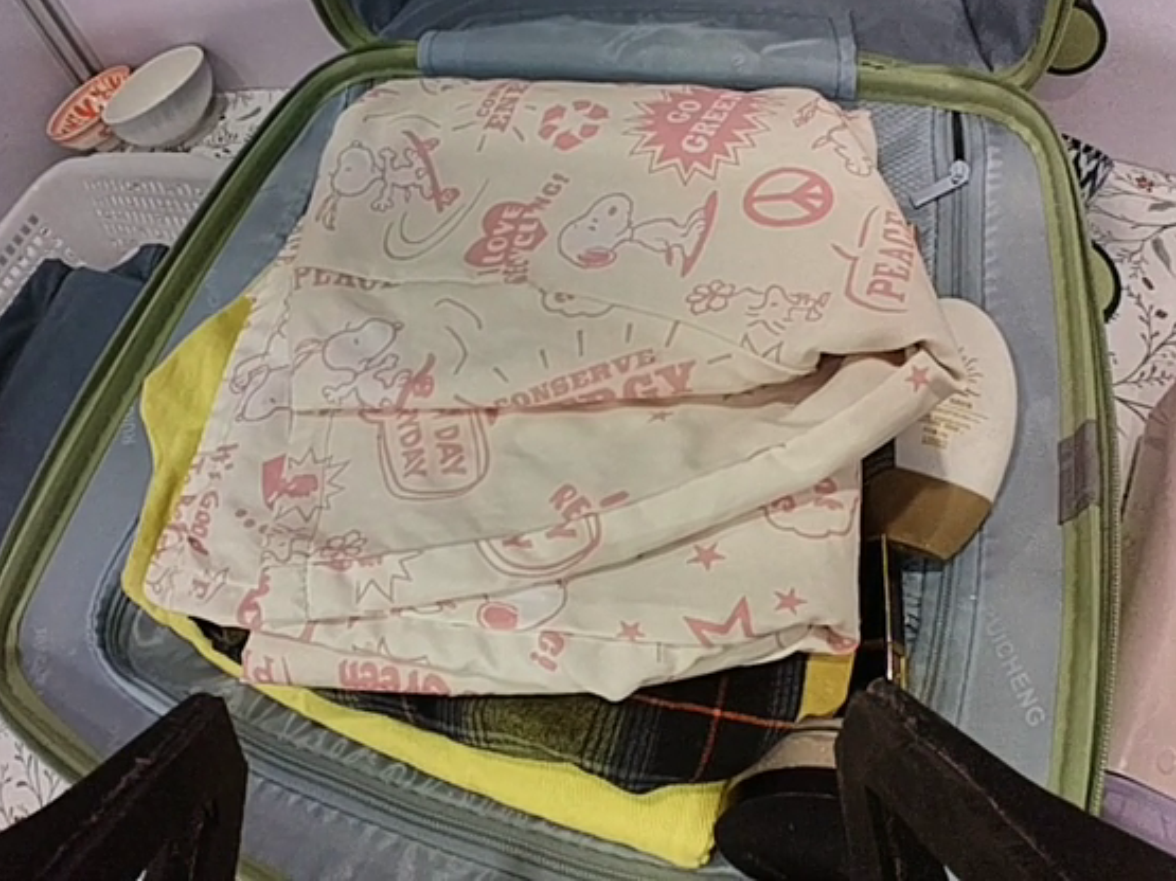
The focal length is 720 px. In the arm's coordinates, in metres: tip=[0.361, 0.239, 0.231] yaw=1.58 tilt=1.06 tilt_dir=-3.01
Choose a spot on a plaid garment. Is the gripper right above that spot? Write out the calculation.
Plaid garment: pixel (689, 731)
Spot straight below the gripper: (621, 768)
Offset right in the picture ≈ 0.019 m
Offset up in the picture ≈ 0.009 m
Picture right, in the arm's axes = (cos(yaw), sin(yaw)) = (cos(1.58), sin(1.58)) = (-0.009, 1.000)
Picture up, in the arm's axes = (-sin(yaw), cos(yaw)) = (-1.000, -0.009)
Move = offset right * picture right + offset up * picture up = 0.019 * (-0.009, 1.000) + 0.009 * (-1.000, -0.009) = (-0.009, 0.019) m
Target = tip + move = (0.361, 0.239) + (-0.009, 0.019) = (0.352, 0.258) m
Distance to move = sqrt((-0.009)^2 + 0.019^2) = 0.021 m
Lined up (within 0.02 m)? 0.021 >= 0.02, so no
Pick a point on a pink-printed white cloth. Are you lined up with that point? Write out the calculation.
Pink-printed white cloth: pixel (581, 342)
Spot straight below the gripper: (621, 768)
Offset right in the picture ≈ -0.002 m
Offset up in the picture ≈ 0.125 m
Picture right, in the arm's axes = (cos(yaw), sin(yaw)) = (cos(1.58), sin(1.58)) = (-0.009, 1.000)
Picture up, in the arm's axes = (-sin(yaw), cos(yaw)) = (-1.000, -0.009)
Move = offset right * picture right + offset up * picture up = -0.002 * (-0.009, 1.000) + 0.125 * (-1.000, -0.009) = (-0.125, -0.003) m
Target = tip + move = (0.361, 0.239) + (-0.125, -0.003) = (0.236, 0.236) m
Distance to move = sqrt((-0.125)^2 + (-0.003)^2) = 0.125 m
Lined up (within 0.02 m)? 0.125 >= 0.02, so no
